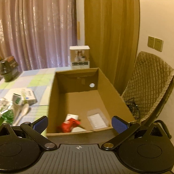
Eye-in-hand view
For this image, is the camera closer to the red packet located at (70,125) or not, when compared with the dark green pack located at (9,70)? Yes.
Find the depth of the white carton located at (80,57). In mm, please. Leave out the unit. 644
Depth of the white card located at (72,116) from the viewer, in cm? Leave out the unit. 34.9
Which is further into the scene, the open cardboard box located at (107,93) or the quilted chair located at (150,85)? quilted chair
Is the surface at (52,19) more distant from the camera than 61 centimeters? Yes.
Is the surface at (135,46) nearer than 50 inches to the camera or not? Yes.
